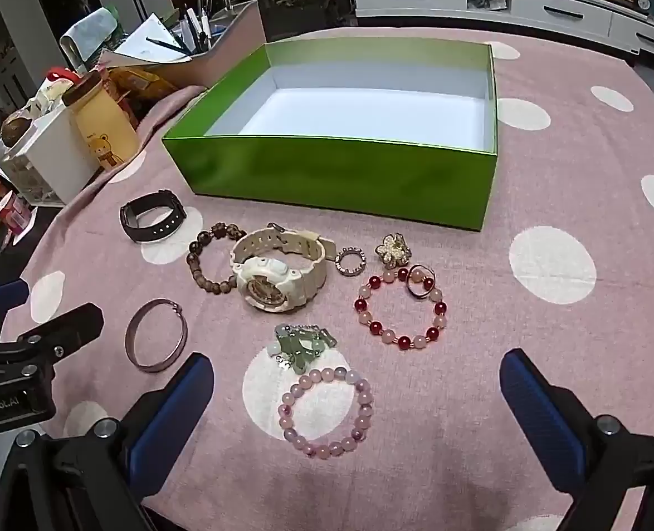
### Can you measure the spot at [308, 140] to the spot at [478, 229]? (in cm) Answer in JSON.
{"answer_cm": 13.9}

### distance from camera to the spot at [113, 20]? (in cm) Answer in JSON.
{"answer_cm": 47.4}

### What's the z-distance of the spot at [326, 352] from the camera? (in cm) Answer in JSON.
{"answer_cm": 21.4}

